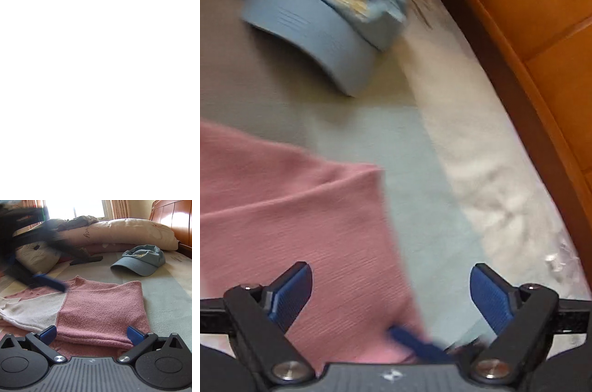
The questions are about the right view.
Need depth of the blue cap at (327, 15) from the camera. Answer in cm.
28.1 cm
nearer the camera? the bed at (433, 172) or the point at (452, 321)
the point at (452, 321)
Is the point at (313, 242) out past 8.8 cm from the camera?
yes
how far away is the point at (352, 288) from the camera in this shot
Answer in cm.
21.5 cm
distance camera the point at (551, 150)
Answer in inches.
23.8 in
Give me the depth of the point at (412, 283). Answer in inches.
10.9 in
